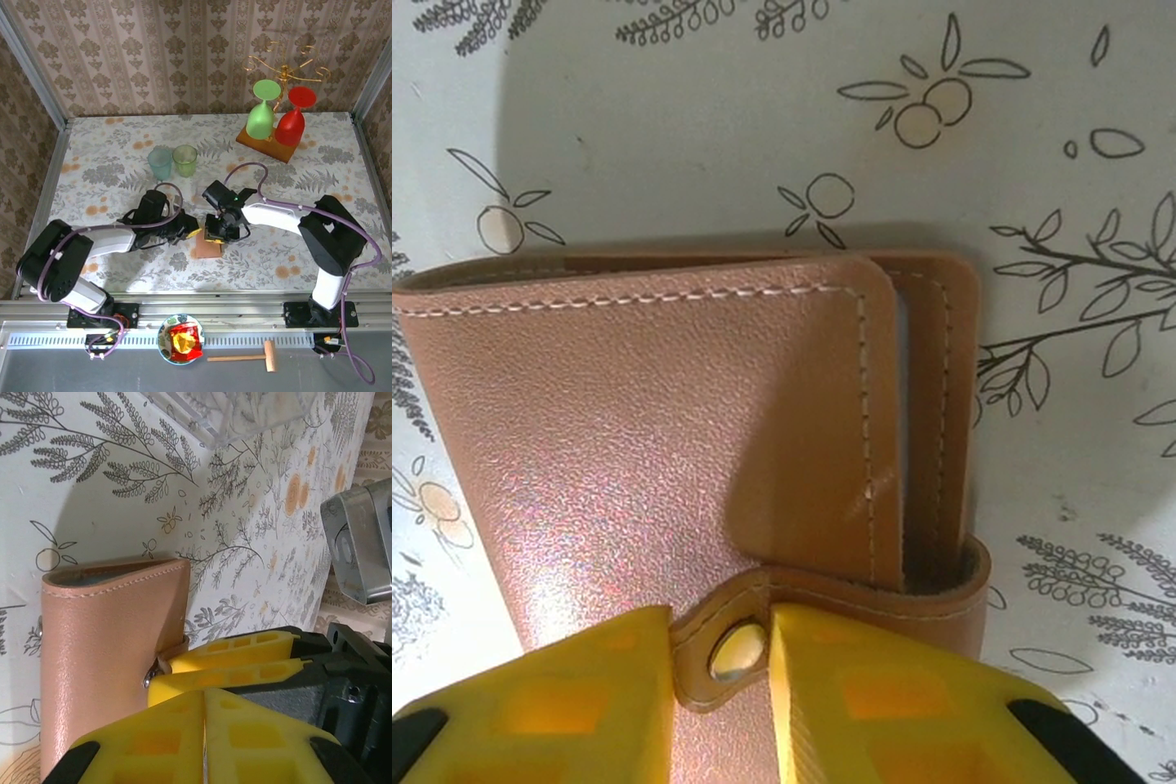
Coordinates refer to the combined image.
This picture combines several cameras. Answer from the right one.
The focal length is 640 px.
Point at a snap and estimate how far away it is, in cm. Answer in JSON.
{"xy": [737, 652], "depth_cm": 8.8}
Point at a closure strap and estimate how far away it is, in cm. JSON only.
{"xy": [892, 610], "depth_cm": 8.2}
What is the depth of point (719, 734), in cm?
10.3
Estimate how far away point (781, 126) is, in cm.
7.8
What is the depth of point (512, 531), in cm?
10.1
